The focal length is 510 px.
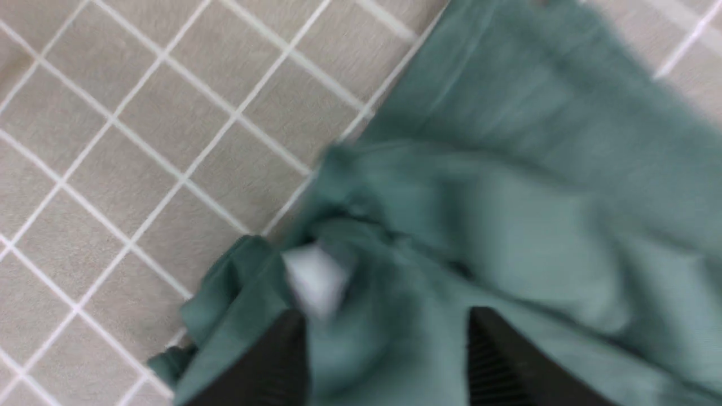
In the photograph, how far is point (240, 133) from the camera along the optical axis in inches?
9.63

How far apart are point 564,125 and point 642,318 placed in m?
0.086

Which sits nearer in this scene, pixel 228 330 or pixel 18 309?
pixel 228 330

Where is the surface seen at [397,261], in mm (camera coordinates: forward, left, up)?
(211, -11, -20)

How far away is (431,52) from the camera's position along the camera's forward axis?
23.4cm

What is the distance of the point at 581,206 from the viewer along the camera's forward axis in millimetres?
220

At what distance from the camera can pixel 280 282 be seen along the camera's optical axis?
212 mm

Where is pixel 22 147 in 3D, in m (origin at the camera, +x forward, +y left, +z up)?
(0.253, 0.172, 0.032)

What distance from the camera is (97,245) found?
0.246 metres

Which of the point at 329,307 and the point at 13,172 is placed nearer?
the point at 329,307

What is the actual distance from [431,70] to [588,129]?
74 mm

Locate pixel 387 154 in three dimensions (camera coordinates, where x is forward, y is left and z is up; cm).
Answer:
(21.6, -0.7, 2.5)

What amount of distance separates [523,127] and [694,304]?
0.325 ft

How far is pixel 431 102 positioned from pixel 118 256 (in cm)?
16.4

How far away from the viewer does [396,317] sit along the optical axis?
20.6 centimetres

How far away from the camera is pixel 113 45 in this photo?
0.831 ft

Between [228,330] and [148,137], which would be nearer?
[228,330]

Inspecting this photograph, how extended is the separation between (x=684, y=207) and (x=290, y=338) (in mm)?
192

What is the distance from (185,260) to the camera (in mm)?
242

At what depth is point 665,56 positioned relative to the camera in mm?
229

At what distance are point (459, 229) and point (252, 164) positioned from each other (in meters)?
0.103
